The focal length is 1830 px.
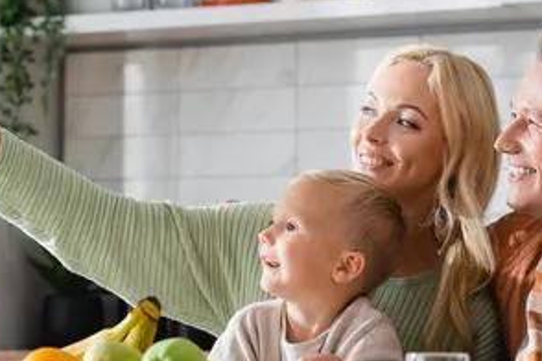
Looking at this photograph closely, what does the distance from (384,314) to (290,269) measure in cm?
20

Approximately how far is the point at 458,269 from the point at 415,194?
0.59 feet

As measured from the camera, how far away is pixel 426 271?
2.46 meters

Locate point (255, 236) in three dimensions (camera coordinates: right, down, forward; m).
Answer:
(-0.02, 0.08, 2.76)

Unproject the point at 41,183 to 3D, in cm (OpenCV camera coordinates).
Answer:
(-33, 0, 260)

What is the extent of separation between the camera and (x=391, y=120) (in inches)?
99.2

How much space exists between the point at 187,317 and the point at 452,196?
1.76 feet

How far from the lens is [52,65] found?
4.44 meters

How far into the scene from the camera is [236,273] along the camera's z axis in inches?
109

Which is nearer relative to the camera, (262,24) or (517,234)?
(517,234)

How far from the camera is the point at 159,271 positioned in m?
2.77

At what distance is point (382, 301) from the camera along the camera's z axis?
7.89 feet

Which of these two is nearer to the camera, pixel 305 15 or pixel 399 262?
pixel 399 262

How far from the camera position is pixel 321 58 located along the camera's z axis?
4.44 metres

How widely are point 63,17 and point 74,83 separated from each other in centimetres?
29

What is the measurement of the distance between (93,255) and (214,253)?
184mm

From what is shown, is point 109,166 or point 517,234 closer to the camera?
point 517,234

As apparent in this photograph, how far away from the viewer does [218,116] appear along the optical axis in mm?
4543

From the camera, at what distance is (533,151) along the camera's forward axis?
243cm

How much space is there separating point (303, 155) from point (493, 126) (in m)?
1.90

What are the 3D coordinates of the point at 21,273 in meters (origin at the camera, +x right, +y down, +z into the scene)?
(-0.61, 0.23, 4.47)
